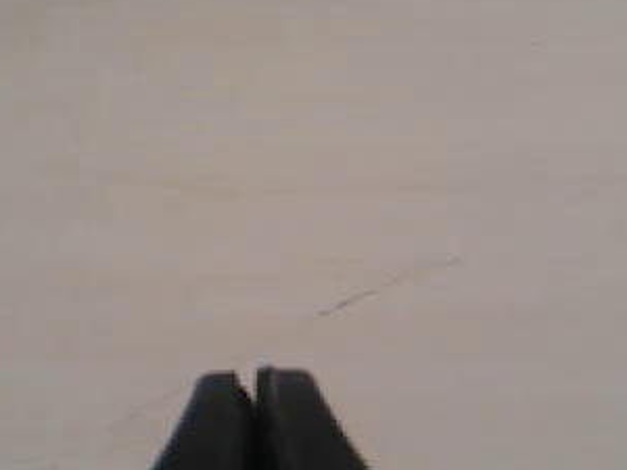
Is it the case that point (362, 418) is closer to the camera than point (132, 186)? Answer: Yes
how far apart point (107, 138) and point (285, 107)
Round it. Tell me briefly. Answer: Approximately 3 inches.
What's the camera depth reading for point (285, 107)? Round it. Tell me briefly. Answer: Estimated at 20 inches.
Based on this photo, what's the distance between point (362, 418) and point (477, 205)? Round it. Tell me briefly. Answer: Roughly 5 inches in a straight line.
Kindly provide the distance between point (460, 118) and point (132, 186). Round it. Tell me briefly. Answer: ~6 inches
Along the viewing direction, how far away is point (477, 205)? Round it. Tell me briefly. Answer: 17 inches from the camera.
What's the distance to point (107, 138) from the camera position? Round it. Tell me briefly. Answer: 19 inches, roughly.
